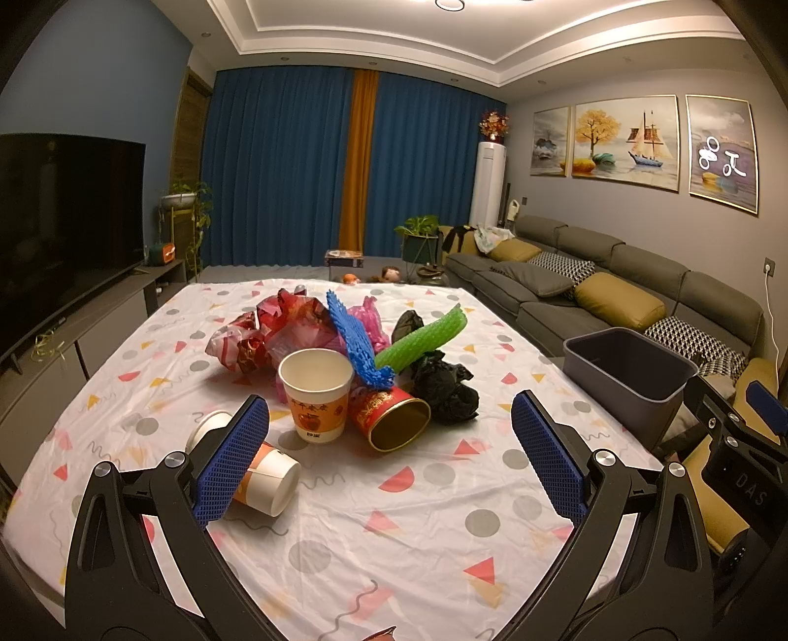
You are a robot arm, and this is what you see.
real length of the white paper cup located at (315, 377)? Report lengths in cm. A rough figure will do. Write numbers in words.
nine centimetres

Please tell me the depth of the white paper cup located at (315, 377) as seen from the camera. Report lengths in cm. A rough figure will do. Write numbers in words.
thirty centimetres

